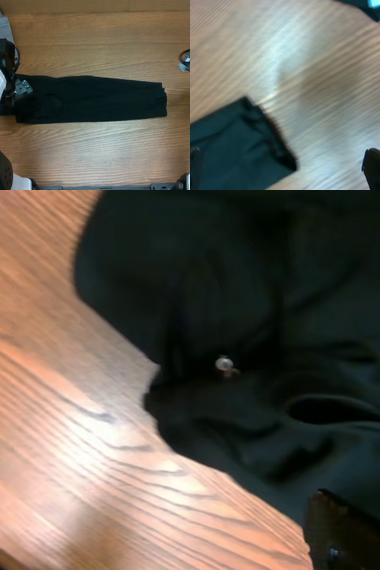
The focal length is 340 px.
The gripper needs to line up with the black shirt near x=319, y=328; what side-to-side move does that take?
Right: 10.2 cm.

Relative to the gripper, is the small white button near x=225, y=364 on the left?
No.

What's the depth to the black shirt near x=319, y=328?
Approx. 20.4 cm.

